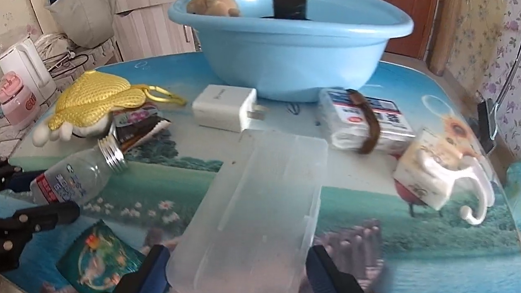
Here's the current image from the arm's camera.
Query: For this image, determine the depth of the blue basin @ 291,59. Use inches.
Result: about 6.9in
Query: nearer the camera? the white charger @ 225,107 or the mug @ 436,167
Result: the mug
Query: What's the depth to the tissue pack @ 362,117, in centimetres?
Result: about 16.9cm
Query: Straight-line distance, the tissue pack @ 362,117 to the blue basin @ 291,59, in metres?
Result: about 0.069m
